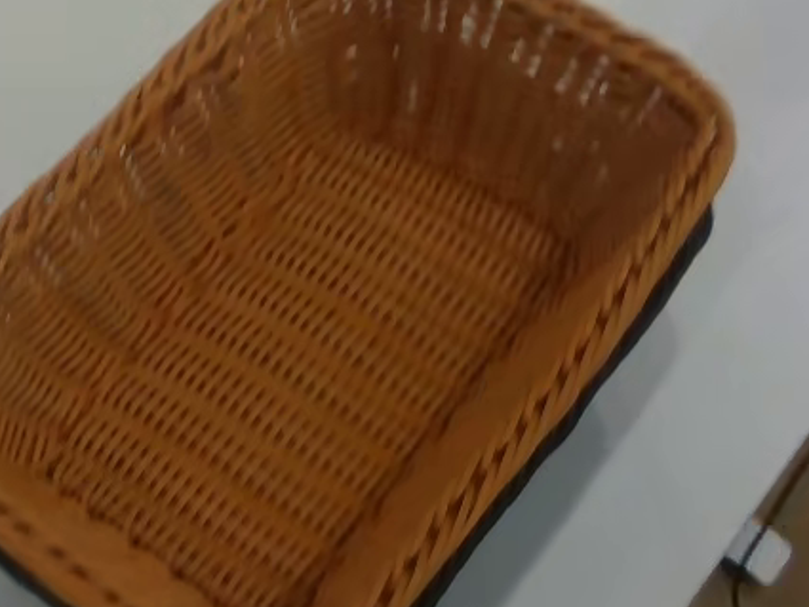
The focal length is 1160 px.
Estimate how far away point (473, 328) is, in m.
0.506
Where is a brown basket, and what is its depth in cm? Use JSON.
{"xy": [254, 358], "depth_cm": 50.2}
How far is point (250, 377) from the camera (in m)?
0.497
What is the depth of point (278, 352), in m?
0.503
